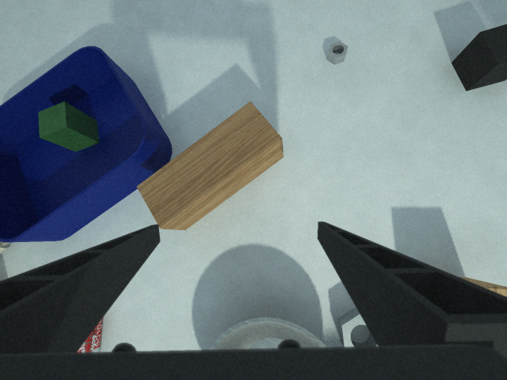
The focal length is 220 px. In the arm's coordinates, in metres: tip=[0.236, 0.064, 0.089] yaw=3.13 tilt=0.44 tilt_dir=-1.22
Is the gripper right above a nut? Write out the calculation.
Nut: pixel (347, 326)
Spot straight below the gripper: (256, 232)
Error right in the picture ≈ 0.078 m
Error up in the picture ≈ -0.079 m
Picture right, in the arm's axes = (cos(yaw), sin(yaw)) = (cos(3.13), sin(3.13)) = (-1.000, 0.012)
Picture up, in the arm's axes = (-sin(yaw), cos(yaw)) = (-0.012, -1.000)
Move = error right · picture right + error up · picture up = 0.078 · (-1.000, 0.012) + (-0.079) · (-0.012, -1.000) = (-0.077, 0.080) m
New position = tip + move = (0.236, 0.064) + (-0.077, 0.080) = (0.159, 0.144) m
Length of the move = √((-0.077)² + 0.080²) = 0.111 m
Lined up (within 0.02 m)? 0.111 ≥ 0.02, so no
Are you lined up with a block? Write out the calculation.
Block: pixel (212, 169)
Spot straight below the gripper: (256, 232)
Error right in the picture ≈ -0.032 m
Error up in the picture ≈ 0.056 m
Picture right, in the arm's axes = (cos(yaw), sin(yaw)) = (cos(3.13), sin(3.13)) = (-1.000, 0.012)
Picture up, in the arm's axes = (-sin(yaw), cos(yaw)) = (-0.012, -1.000)
Move = error right · picture right + error up · picture up = -0.032 · (-1.000, 0.012) + 0.056 · (-0.012, -1.000) = (0.031, -0.056) m
New position = tip + move = (0.236, 0.064) + (0.031, -0.056) = (0.267, 0.008) m
Length of the move = √(0.031² + (-0.056)²) = 0.064 m
Lined up (within 0.02 m)? 0.064 ≥ 0.02, so no
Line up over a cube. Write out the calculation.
Cube: pixel (484, 59)
Spot straight below the gripper: (256, 232)
Error right in the picture ≈ 0.217 m
Error up in the picture ≈ 0.149 m
Picture right, in the arm's axes = (cos(yaw), sin(yaw)) = (cos(3.13), sin(3.13)) = (-1.000, 0.012)
Picture up, in the arm's axes = (-sin(yaw), cos(yaw)) = (-0.012, -1.000)
Move = error right · picture right + error up · picture up = 0.217 · (-1.000, 0.012) + 0.149 · (-0.012, -1.000) = (-0.219, -0.146) m
New position = tip + move = (0.236, 0.064) + (-0.219, -0.146) = (0.017, -0.082) m
Length of the move = √((-0.219)² + (-0.146)²) = 0.263 m
Lined up to begin with (within 0.02 m)? 0.263 ≥ 0.02, so no
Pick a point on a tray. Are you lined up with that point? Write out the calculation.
Tray: pixel (68, 172)
Spot straight below the gripper: (256, 232)
Error right in the picture ≈ -0.243 m
Error up in the picture ≈ 0.082 m
Picture right, in the arm's axes = (cos(yaw), sin(yaw)) = (cos(3.13), sin(3.13)) = (-1.000, 0.012)
Picture up, in the arm's axes = (-sin(yaw), cos(yaw)) = (-0.012, -1.000)
Move = error right · picture right + error up · picture up = -0.243 · (-1.000, 0.012) + 0.082 · (-0.012, -1.000) = (0.242, -0.085) m
New position = tip + move = (0.236, 0.064) + (0.242, -0.085) = (0.478, -0.021) m
Length of the move = √(0.242² + (-0.085)²) = 0.256 m
Lined up (within 0.02 m)? 0.256 ≥ 0.02, so no
